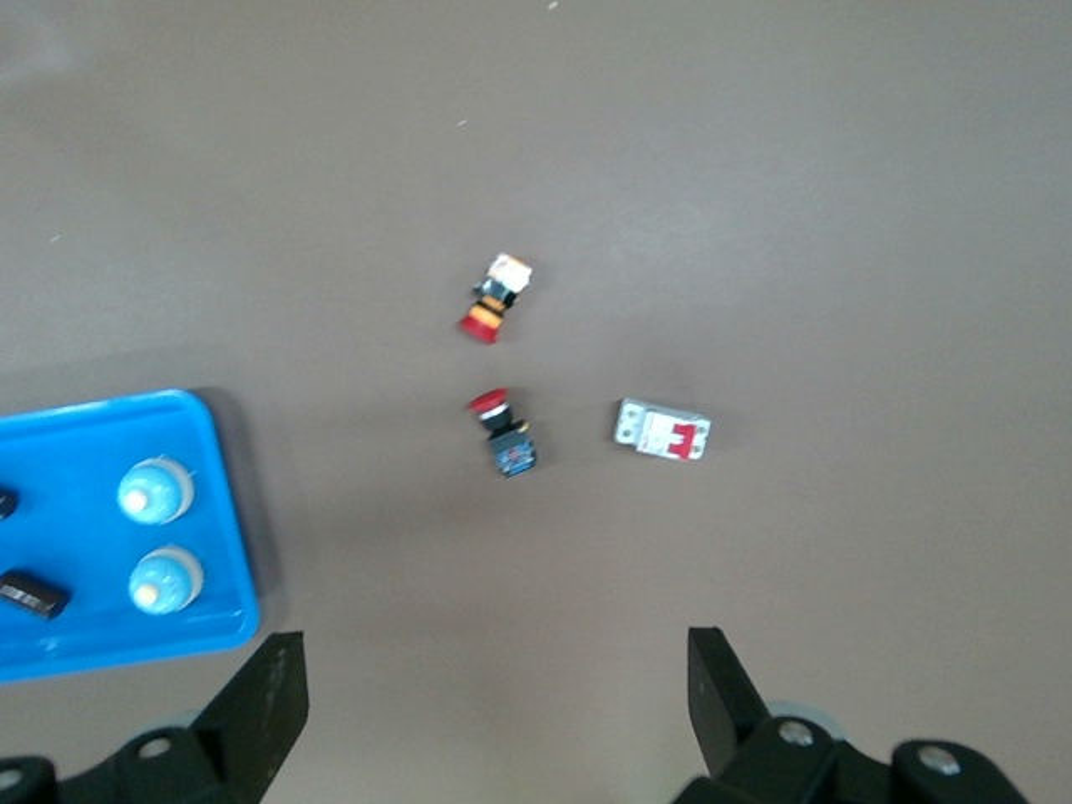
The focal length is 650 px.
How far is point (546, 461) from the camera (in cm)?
63.0
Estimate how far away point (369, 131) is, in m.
0.588
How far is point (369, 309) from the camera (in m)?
0.613
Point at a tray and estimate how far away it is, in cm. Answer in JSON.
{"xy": [82, 505], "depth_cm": 65.1}
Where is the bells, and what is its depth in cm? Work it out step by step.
Pixel: (153, 489)
Edges: (155, 458), (155, 525)
Apparent size = 525 - 458 = 67 px
Real size ≈ 6.4 cm
Distance from the camera = focal length · real size / apparent size = 650 · 6.4 / 67 = 62.1 cm
